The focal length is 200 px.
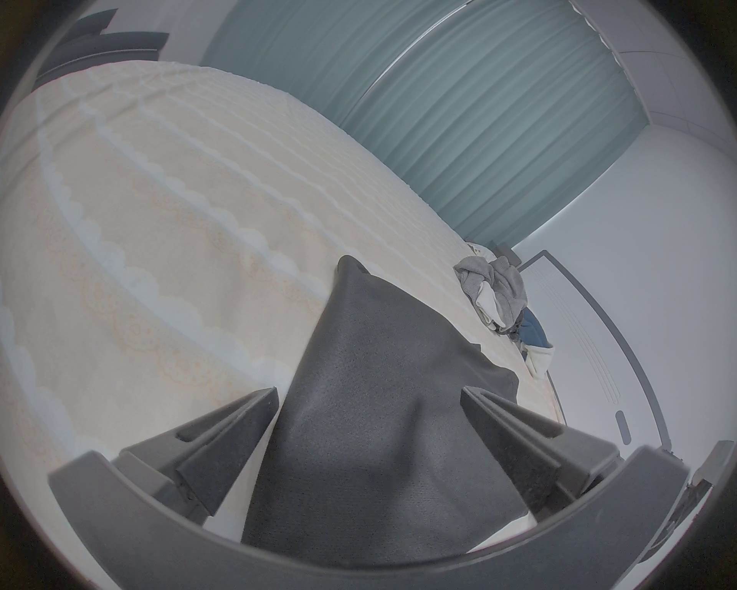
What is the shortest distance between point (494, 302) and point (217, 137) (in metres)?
0.581

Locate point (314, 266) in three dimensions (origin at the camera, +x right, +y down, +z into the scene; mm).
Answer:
(-44, -24, 162)

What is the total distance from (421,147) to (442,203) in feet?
1.478

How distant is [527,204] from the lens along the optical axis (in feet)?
4.108

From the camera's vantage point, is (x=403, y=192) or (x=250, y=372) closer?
(x=250, y=372)

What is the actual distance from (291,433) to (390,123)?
1626 millimetres

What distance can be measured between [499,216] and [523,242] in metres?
0.334

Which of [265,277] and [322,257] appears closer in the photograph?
[265,277]

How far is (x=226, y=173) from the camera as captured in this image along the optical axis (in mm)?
149

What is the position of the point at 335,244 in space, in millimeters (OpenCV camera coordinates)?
(-34, -53, 201)

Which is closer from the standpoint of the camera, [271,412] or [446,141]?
[271,412]

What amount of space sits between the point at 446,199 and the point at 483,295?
1259mm

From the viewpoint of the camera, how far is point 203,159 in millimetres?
136

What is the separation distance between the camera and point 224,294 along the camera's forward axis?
99 mm

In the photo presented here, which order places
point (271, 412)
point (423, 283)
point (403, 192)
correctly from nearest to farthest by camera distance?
point (271, 412)
point (423, 283)
point (403, 192)

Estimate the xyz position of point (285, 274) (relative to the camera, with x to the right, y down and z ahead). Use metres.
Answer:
(-0.060, -0.015, 0.137)

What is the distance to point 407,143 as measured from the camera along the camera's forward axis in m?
1.178

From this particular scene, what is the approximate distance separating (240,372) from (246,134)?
323 millimetres

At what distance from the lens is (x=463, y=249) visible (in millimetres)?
953

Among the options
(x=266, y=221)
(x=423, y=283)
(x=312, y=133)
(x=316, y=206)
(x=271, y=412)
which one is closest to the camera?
(x=271, y=412)

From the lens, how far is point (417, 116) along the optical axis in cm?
104.7

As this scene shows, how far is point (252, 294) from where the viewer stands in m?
0.111

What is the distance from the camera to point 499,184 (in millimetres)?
1223
